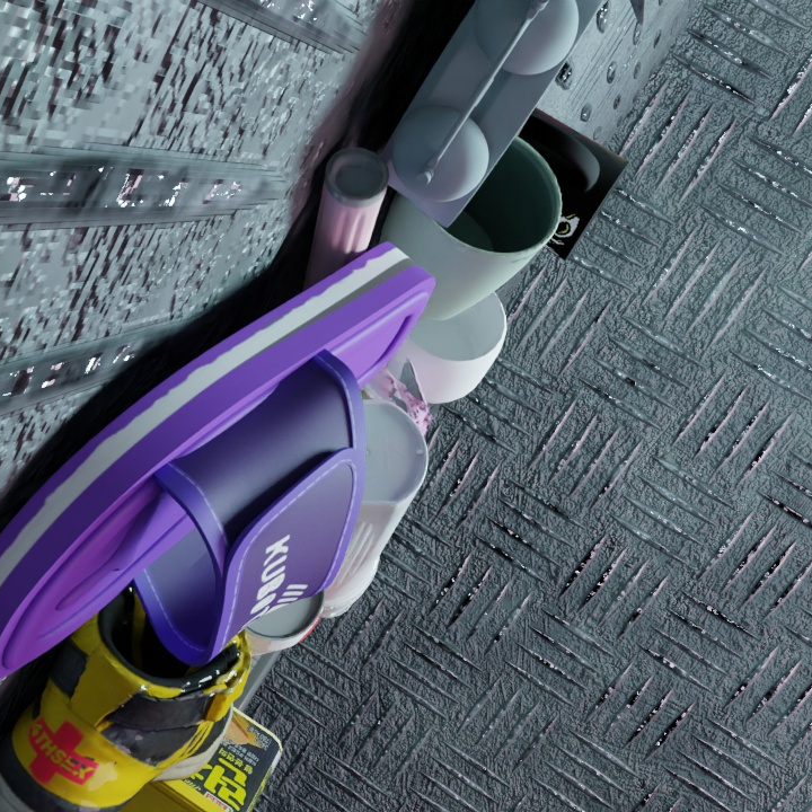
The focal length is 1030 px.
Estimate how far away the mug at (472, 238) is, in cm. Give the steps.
Endpoints: (382, 241), (543, 158)
Physical size ≈ 10.5 cm
Size in the image = √((543 − 382)² + (241 − 158)²) = 181 px
Depth = focal length × physical size ÷ size in the image = 1030 × 10.5 ÷ 181 = 59.8 cm
